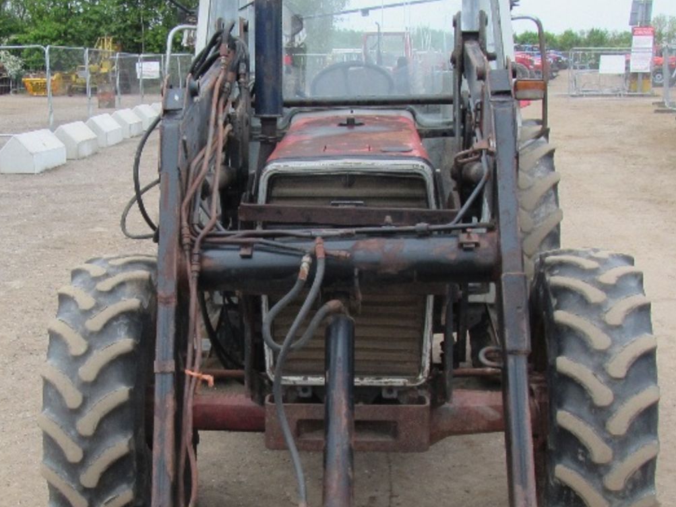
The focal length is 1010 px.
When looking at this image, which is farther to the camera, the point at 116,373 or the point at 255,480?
the point at 255,480

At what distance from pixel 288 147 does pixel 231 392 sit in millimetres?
963

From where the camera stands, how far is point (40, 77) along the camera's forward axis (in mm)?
35490

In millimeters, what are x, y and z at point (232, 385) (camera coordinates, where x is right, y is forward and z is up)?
(-424, 4010, -527)

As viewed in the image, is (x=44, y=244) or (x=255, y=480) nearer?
(x=255, y=480)

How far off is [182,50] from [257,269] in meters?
28.1

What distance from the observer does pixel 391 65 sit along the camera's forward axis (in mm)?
4944

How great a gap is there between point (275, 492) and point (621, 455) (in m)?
1.71

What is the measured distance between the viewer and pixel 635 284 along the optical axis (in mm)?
3563

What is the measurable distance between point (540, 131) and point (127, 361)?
278 cm

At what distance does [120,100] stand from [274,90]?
23.0 metres

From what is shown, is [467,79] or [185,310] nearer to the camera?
[185,310]

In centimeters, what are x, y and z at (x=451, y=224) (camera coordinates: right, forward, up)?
(36, 325, 9)

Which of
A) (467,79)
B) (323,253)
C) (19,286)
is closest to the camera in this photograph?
(323,253)

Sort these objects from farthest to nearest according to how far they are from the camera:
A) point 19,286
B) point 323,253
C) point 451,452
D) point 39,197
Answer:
point 39,197, point 19,286, point 451,452, point 323,253

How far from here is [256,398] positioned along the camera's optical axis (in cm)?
367

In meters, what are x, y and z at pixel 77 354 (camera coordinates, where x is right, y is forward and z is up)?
(-0.88, 3.36, -0.34)

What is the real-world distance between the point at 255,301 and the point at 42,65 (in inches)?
1243

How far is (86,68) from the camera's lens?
22737 mm

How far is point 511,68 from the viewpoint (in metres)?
4.48

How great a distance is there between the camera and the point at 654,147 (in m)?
18.6

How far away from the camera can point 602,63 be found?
3595 cm

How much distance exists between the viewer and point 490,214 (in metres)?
3.44
